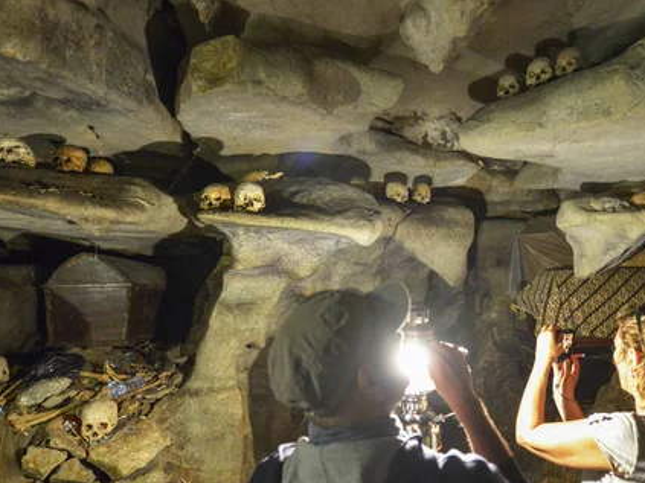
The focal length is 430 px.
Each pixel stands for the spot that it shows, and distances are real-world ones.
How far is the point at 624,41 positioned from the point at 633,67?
0.83m

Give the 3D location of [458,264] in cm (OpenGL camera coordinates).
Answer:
(175, -30, -537)

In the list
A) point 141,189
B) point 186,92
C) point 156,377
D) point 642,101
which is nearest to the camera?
point 642,101

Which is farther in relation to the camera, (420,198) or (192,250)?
(192,250)

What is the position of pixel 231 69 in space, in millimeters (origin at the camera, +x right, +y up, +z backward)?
(-674, 1288, -3368)

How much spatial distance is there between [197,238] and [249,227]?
185cm

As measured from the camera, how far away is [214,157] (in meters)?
5.02

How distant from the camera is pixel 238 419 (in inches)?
206

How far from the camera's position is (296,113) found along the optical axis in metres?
3.93

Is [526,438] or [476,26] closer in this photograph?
[526,438]

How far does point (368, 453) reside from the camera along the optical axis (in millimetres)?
1452

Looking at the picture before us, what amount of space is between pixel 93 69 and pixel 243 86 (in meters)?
1.12

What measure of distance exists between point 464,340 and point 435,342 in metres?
5.48

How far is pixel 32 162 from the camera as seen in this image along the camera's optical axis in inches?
163

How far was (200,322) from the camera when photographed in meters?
5.62

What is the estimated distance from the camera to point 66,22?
10.6ft

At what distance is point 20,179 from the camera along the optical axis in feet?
12.9

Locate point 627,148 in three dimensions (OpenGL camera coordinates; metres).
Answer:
(2.65, 0.81, -3.56)

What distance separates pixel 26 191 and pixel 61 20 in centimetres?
144

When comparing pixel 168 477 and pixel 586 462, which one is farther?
pixel 168 477

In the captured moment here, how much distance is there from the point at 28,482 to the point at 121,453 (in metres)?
0.93

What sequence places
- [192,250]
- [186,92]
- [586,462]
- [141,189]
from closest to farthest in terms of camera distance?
[586,462] → [186,92] → [141,189] → [192,250]

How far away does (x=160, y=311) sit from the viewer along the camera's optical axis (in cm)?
691
